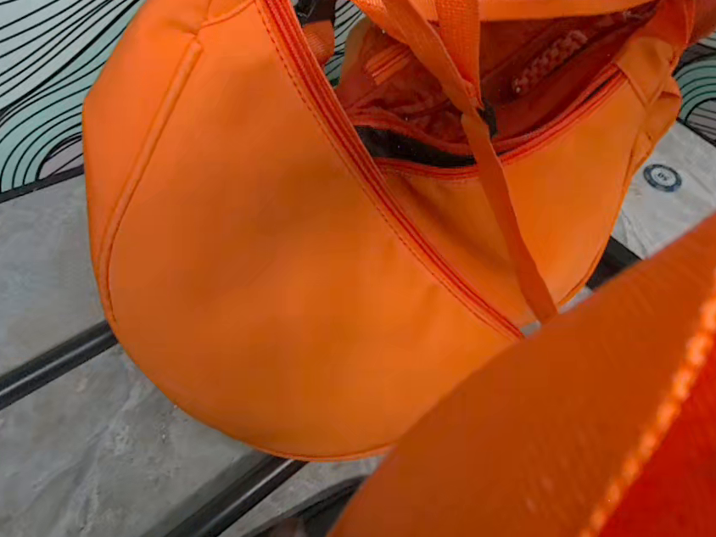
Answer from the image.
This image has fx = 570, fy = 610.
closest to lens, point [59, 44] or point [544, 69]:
Point [544, 69]
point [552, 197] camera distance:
30.4 centimetres
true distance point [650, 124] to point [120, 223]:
28.5 centimetres
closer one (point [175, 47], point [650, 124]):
Point [175, 47]
